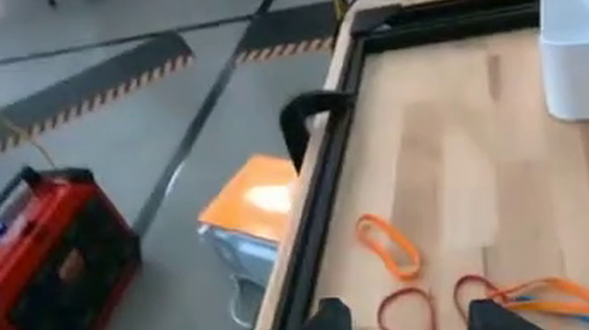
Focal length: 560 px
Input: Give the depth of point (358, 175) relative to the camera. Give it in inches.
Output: 20.3 inches.
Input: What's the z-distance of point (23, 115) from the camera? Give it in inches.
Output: 121.5 inches.
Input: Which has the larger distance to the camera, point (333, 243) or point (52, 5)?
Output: Point (52, 5).
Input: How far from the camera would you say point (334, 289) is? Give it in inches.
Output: 16.5 inches.
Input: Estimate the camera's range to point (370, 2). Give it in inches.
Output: 30.7 inches.
